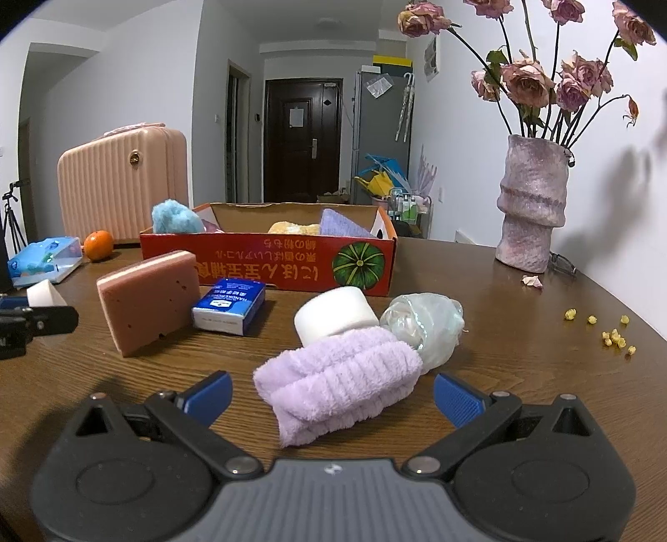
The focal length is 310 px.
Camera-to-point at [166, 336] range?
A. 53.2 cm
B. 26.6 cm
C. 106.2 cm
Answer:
B. 26.6 cm
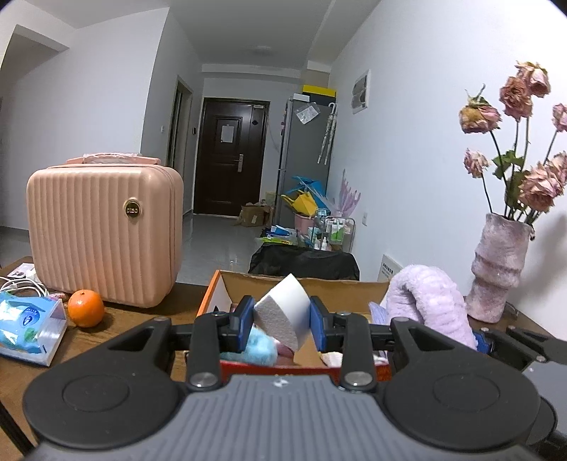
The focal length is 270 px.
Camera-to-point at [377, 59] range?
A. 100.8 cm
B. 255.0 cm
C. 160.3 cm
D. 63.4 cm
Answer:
C. 160.3 cm
